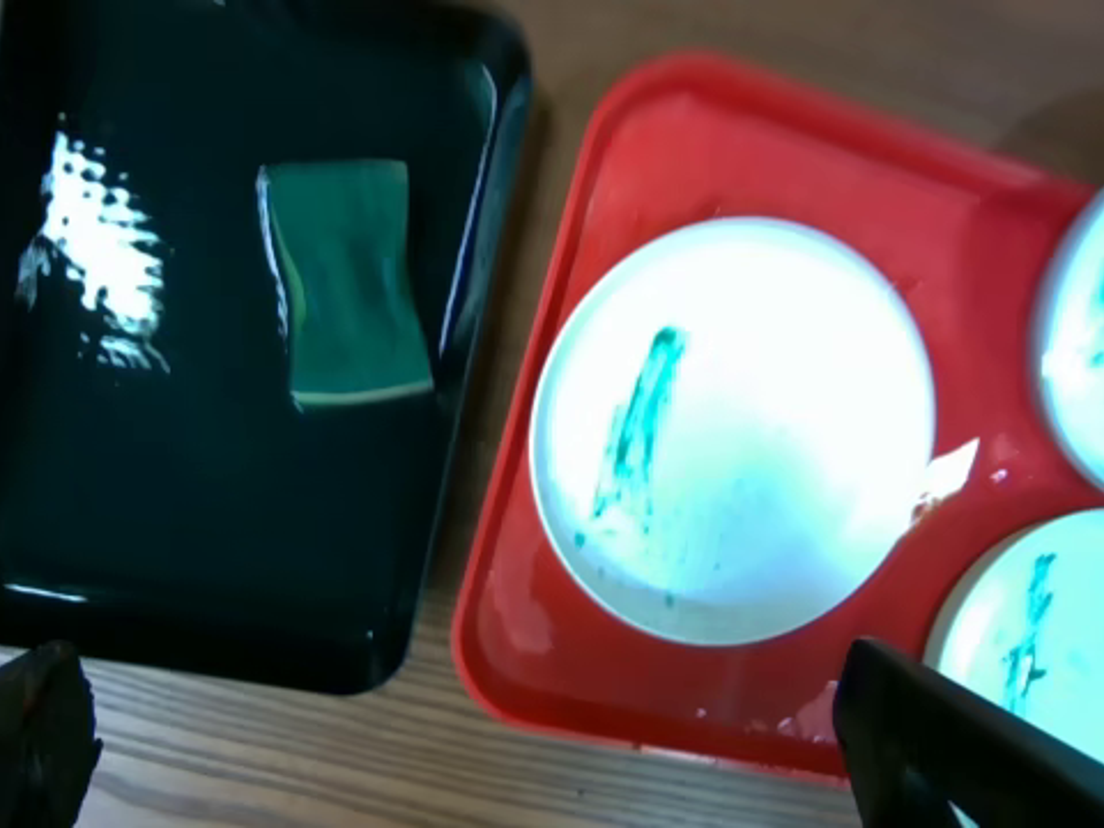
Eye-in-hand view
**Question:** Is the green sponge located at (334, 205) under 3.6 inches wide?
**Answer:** Yep.

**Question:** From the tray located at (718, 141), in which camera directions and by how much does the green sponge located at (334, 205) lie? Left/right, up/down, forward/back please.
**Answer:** 6.2 inches to the left / 1.6 inches down / 1.8 inches back.

